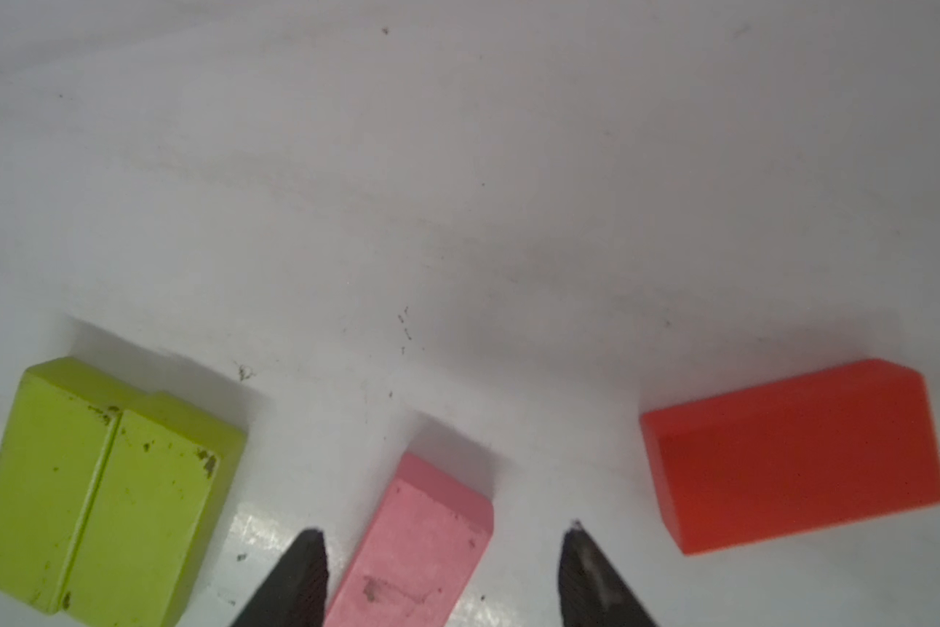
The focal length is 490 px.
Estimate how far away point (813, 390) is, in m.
0.12
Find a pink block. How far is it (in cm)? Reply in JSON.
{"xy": [408, 584], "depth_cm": 12.6}
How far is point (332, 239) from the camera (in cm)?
13.7
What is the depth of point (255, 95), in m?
0.14
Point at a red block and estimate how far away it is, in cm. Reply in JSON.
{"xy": [794, 455], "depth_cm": 11.4}
